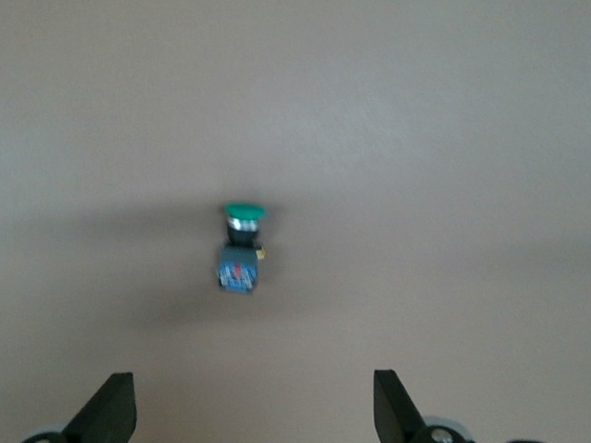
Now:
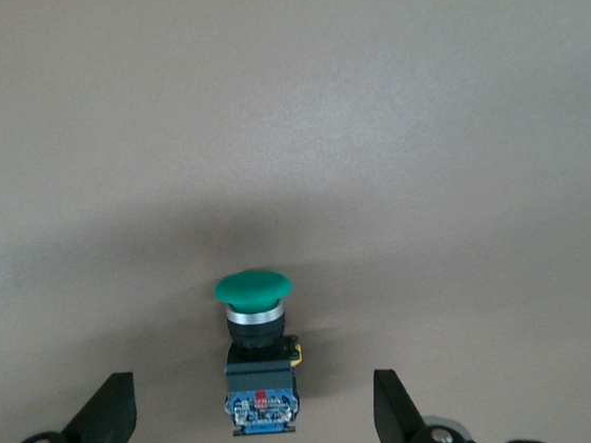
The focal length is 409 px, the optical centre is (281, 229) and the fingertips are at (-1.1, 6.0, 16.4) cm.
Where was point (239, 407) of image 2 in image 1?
[224, 271]
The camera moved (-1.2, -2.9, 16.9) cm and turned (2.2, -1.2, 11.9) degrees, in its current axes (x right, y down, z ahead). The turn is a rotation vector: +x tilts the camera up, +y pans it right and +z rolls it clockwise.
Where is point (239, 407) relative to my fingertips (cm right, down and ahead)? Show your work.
Match in image 1: (224, 271)
Lens distortion: small
Without the rotation = (224, 271) rotated by (-2.2, 1.2, -11.9) degrees = (244, 297)
Disparity in y = 297 - 407 = -110 px
Pixels from centre = 297 - 229 = 68 px
Depth = (focal length * move down - pixels from centre * move ahead) / disparity = (409 * (-2.9) - 68 * 16.9) / (-110) = (-1186.1 - 1149.2) / (-110) = -2335.3 / (-110) = 21.2 cm
Right of the camera = (x - centre x) * depth / focal length = (239 - 281) * 21.2 / 409 = -2.2 cm
Down from the camera = (y - centre y) * depth / focal length = (407 - 229) * 21.2 / 409 = 9.2 cm
From the fingertips = (right, down, depth) - fingertips = (-2.2, 9.2, 21.2) - (-1.1, 6.0, 16.4) = (-1.1, 3.2, 4.8) cm
Between the fingers? no
